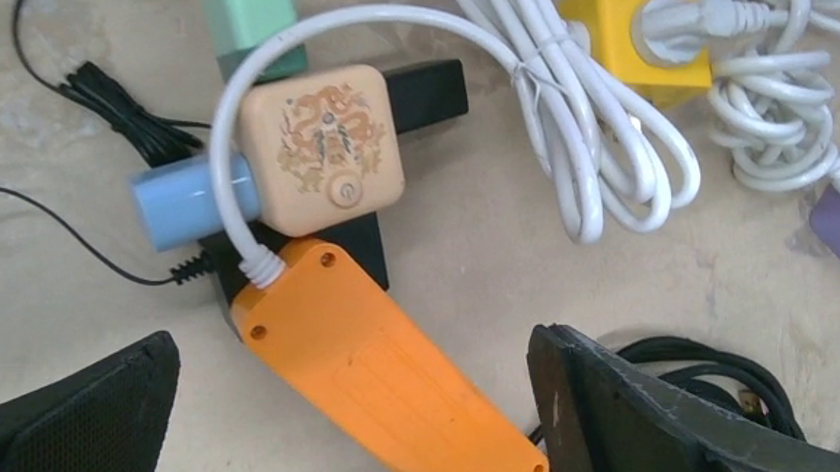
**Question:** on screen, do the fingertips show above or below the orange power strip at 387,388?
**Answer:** Above.

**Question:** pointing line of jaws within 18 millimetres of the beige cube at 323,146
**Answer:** No.

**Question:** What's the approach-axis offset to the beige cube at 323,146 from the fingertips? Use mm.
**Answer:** 98 millimetres.

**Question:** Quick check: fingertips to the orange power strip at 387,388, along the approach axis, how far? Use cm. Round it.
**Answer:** 4 centimetres.

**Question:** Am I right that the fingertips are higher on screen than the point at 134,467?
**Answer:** Yes.

